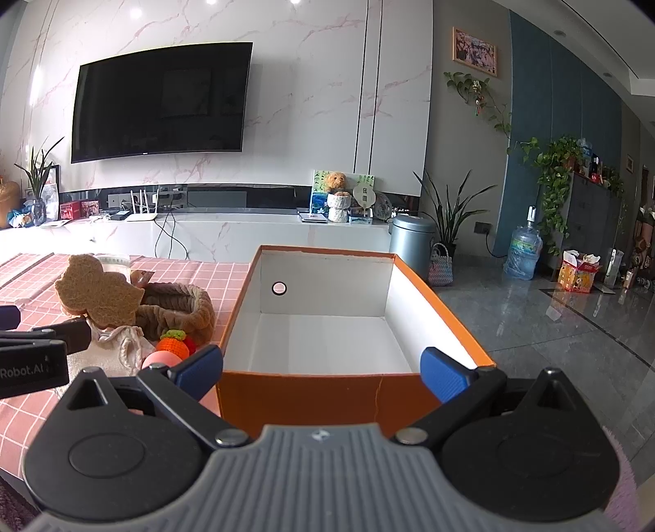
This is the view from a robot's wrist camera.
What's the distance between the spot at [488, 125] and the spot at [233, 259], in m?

2.01 metres

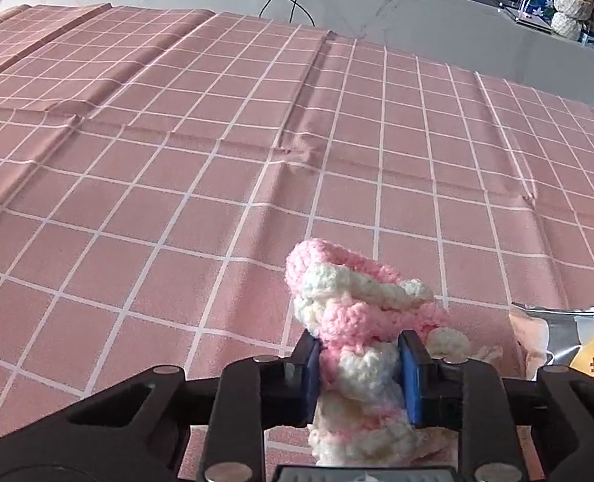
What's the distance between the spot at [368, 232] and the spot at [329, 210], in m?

0.03 metres

